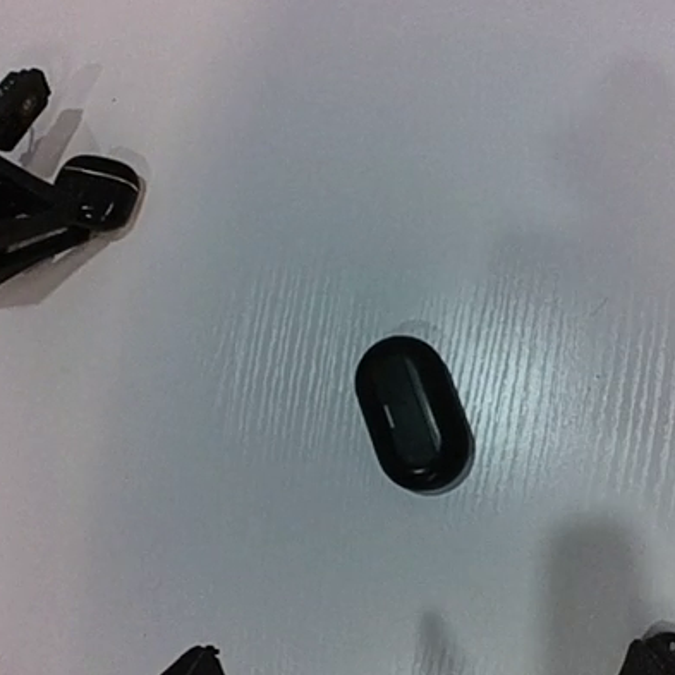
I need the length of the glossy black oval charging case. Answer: The estimated length of the glossy black oval charging case is 6.6 centimetres.
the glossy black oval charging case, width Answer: The breadth of the glossy black oval charging case is about 4.0 centimetres.
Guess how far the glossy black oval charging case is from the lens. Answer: Seen from the camera, the glossy black oval charging case lies at a depth of 23.9 centimetres.
